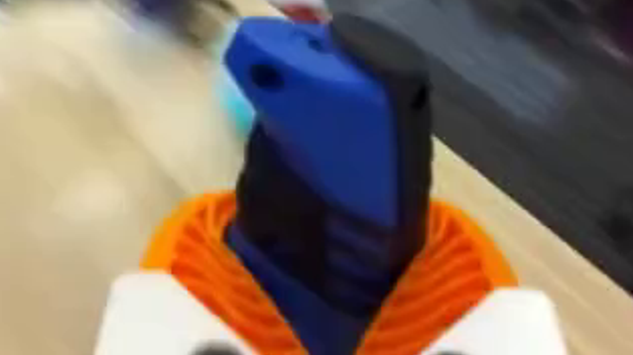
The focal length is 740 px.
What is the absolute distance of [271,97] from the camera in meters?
0.155

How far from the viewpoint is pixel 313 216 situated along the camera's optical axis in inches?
6.36

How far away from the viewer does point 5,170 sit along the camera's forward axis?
2.243ft

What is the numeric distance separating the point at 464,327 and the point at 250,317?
0.131ft

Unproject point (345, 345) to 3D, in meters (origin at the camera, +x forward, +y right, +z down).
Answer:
(0.166, 0.006, 0.038)

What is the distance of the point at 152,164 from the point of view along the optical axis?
711 millimetres

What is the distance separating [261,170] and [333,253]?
0.024 meters

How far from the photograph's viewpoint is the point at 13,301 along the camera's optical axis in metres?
0.560

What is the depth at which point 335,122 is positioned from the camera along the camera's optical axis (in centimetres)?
15.2

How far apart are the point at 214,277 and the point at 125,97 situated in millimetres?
688

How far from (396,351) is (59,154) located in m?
0.639

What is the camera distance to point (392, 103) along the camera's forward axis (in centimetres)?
14.7

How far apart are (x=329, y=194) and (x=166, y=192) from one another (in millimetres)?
538

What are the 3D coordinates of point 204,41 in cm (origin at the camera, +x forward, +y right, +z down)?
(88.8, -13.6, -16.5)

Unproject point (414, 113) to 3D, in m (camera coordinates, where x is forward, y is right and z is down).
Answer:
(0.149, 0.020, -0.013)

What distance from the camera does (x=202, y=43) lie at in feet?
2.915

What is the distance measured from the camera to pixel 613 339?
1.940 ft
